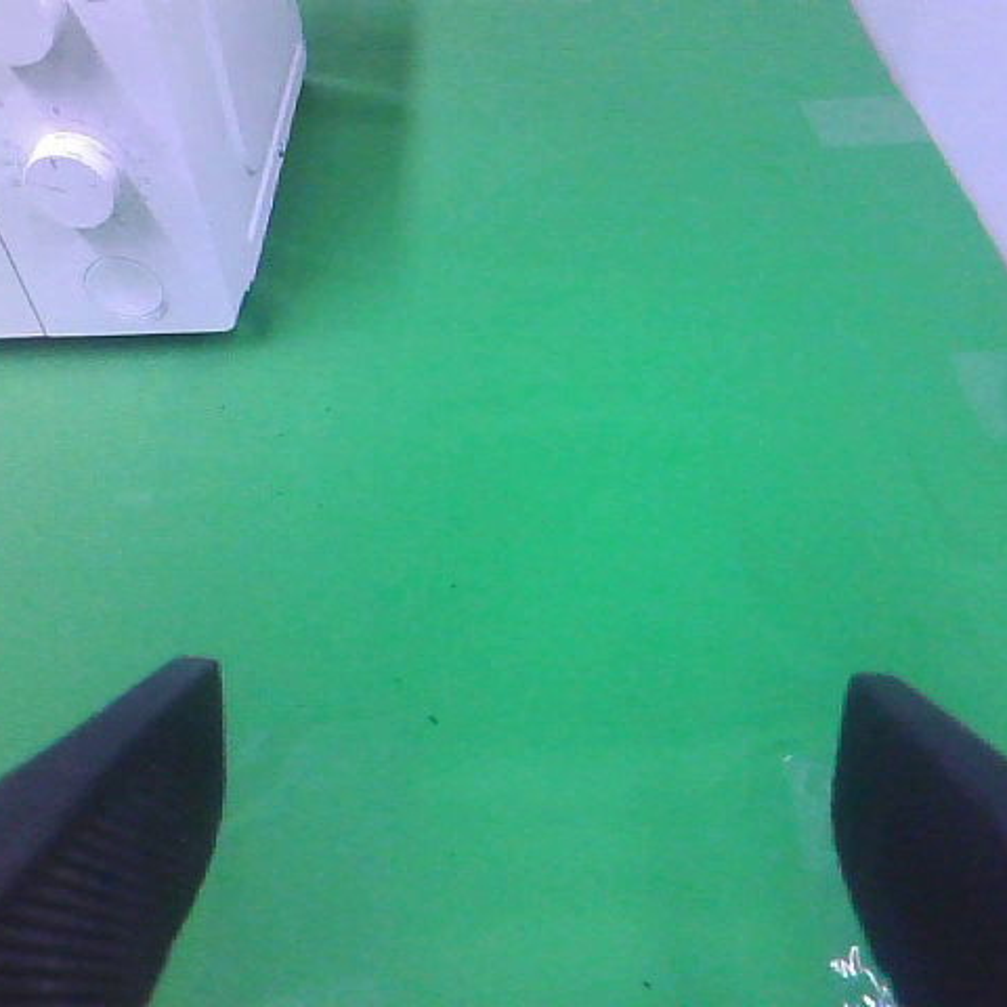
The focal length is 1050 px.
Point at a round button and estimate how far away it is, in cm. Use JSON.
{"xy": [72, 177], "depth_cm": 42.9}
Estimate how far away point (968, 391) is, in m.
0.504
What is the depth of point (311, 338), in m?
0.530
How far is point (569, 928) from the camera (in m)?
0.345
